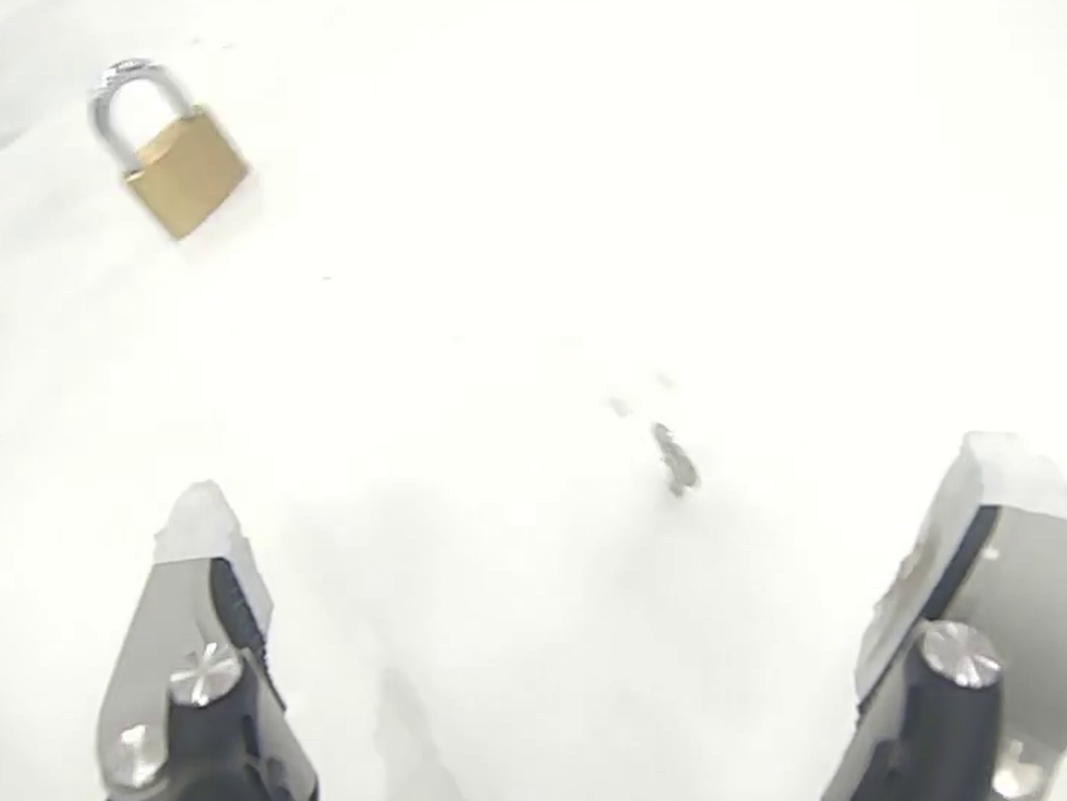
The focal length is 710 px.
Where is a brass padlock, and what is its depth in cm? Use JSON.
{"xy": [184, 171], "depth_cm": 27.9}
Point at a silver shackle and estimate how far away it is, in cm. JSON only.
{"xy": [104, 95], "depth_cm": 25.5}
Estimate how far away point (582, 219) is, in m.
0.26
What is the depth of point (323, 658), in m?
0.20
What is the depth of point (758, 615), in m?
0.19
